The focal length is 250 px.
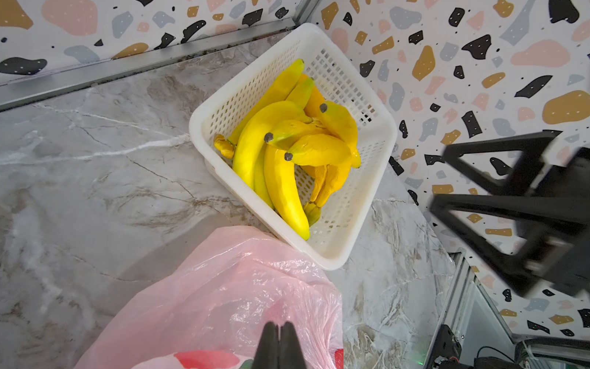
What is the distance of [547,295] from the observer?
63.3 centimetres

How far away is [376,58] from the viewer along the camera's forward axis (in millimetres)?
603

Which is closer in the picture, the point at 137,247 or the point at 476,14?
the point at 137,247

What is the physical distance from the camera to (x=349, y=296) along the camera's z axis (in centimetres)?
45.3

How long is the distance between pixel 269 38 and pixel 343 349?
589 millimetres

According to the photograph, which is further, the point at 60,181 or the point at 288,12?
the point at 288,12

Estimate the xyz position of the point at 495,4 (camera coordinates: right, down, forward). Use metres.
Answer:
(0.342, -0.288, 0.459)

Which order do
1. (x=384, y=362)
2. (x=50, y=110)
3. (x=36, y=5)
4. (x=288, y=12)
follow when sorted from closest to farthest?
(x=36, y=5), (x=50, y=110), (x=384, y=362), (x=288, y=12)

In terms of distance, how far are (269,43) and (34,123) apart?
0.42m

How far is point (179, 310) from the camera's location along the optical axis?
0.986 feet

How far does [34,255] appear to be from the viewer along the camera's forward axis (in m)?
0.24

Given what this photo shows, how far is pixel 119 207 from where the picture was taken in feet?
0.98

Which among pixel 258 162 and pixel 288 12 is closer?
pixel 258 162

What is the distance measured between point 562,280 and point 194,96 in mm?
453

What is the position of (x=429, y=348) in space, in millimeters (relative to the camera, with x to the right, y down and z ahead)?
(280, 323, 526)

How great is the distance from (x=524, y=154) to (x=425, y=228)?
1.492 ft

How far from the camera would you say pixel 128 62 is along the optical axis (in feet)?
1.23

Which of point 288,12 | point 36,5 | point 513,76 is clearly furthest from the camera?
point 288,12

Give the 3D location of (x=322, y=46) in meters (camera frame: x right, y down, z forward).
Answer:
(0.049, -0.238, 0.471)

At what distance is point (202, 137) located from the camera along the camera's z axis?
0.917 ft

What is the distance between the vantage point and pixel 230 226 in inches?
14.04

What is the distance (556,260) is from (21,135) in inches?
19.40

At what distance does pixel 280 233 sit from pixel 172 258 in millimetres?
148
